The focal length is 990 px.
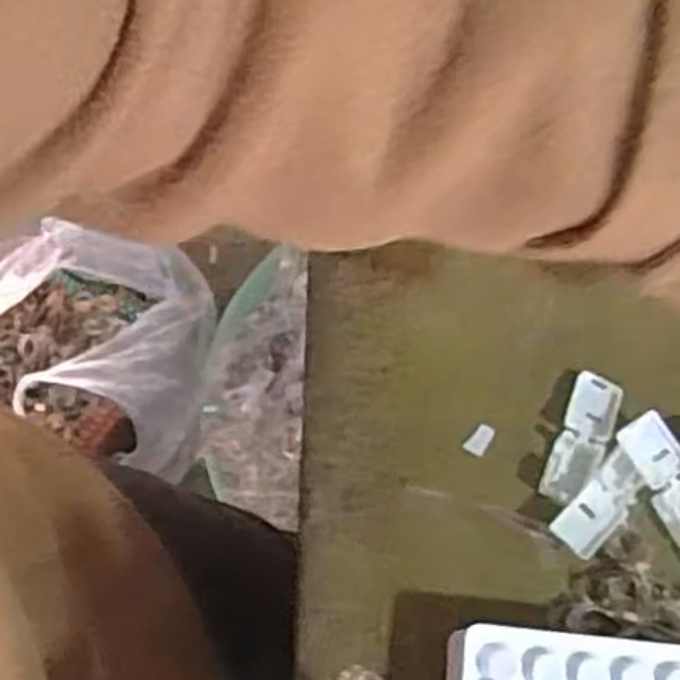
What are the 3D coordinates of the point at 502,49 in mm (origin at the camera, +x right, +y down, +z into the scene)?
(36, -63, 234)

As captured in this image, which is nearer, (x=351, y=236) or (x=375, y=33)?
(x=375, y=33)

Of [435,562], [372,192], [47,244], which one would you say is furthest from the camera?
[47,244]

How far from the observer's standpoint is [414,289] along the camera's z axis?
42.9 cm

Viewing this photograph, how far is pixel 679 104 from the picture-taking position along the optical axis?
24.5 centimetres

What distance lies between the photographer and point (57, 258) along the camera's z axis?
3.319 ft

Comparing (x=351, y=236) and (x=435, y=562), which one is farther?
(x=435, y=562)

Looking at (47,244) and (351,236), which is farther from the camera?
(47,244)

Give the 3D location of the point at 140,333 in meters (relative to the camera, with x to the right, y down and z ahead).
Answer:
(-0.192, -0.003, 0.957)

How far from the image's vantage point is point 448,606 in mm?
377

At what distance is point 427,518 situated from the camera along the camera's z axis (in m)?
0.39

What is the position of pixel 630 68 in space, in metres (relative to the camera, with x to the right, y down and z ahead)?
(0.067, -0.061, 0.243)

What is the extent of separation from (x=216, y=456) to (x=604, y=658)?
0.61m

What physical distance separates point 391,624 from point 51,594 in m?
0.15

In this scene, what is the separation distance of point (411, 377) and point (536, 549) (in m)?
0.09

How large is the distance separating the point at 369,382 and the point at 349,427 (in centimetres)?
2.2

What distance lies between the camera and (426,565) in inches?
15.08

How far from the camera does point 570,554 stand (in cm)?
38.8

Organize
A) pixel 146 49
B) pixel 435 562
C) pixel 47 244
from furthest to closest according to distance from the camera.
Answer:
pixel 47 244
pixel 435 562
pixel 146 49

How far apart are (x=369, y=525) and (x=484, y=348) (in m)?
0.09

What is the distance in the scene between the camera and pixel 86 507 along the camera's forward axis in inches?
20.39

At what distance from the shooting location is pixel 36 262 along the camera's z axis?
3.286ft

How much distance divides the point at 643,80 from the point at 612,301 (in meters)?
0.19
